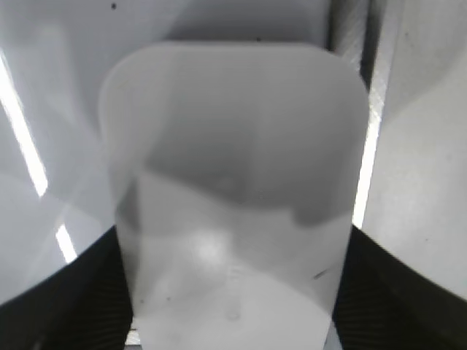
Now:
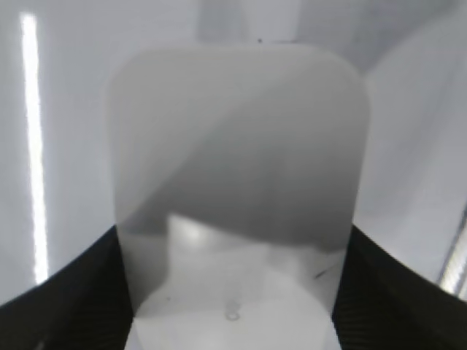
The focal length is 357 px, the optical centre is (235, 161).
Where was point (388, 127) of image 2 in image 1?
out of view
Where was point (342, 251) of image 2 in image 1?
moved
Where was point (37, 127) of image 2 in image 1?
out of view
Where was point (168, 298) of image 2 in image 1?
moved
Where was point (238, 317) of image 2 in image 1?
moved
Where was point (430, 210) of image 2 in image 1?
out of view
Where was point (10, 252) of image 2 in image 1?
out of view
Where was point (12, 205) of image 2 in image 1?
out of view
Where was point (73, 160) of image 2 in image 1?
out of view
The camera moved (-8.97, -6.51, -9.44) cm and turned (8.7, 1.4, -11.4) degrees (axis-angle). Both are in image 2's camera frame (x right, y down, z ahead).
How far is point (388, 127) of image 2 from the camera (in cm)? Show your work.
In image 1: out of view, so can't triangulate
Depth by eye ~ 17.6 cm
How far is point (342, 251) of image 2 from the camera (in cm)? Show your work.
In image 1: it moved, so can't triangulate
Depth by eye ~ 9.8 cm
